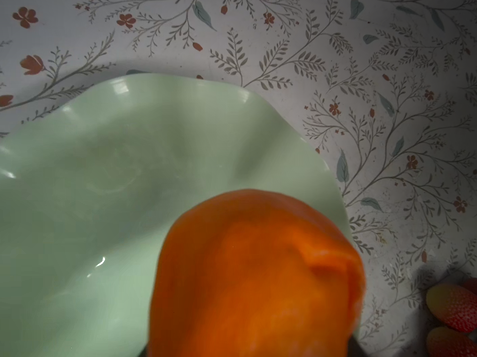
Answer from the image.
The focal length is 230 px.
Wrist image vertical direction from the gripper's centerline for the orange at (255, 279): up
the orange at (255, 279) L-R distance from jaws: right 2mm
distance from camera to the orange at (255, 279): 52mm
